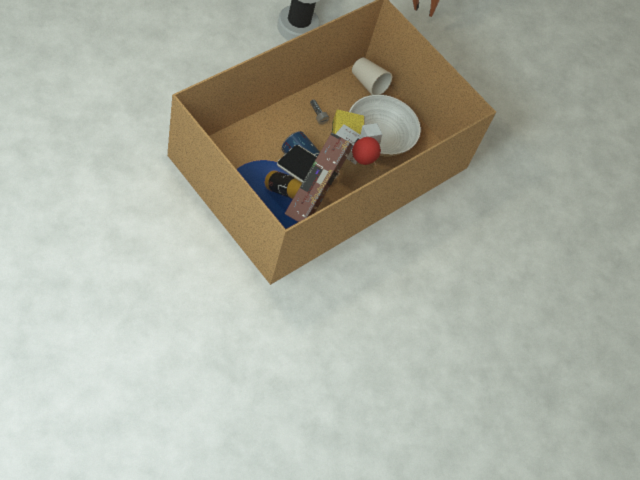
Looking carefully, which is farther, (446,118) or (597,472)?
(446,118)

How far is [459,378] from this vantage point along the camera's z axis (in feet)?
7.013

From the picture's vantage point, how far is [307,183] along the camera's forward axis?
83.17 inches

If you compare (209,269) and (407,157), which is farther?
(407,157)

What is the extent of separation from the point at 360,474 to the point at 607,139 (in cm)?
113.4

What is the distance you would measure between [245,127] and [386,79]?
371 mm

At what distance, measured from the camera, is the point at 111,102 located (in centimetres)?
235.0

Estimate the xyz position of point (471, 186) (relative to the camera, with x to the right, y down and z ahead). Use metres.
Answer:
(0.364, -0.129, 2.411)

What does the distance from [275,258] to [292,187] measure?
0.187m

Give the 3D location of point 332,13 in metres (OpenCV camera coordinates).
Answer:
(0.033, -0.593, 2.626)

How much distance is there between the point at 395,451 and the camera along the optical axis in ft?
6.648

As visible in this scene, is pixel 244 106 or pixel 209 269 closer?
pixel 209 269

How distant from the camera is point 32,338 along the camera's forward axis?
2.013 m

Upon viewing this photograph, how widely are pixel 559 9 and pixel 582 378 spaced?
1.120m

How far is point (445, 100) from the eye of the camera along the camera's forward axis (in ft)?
7.791

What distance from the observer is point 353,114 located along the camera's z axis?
234.7cm

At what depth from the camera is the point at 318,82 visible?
249.1 cm
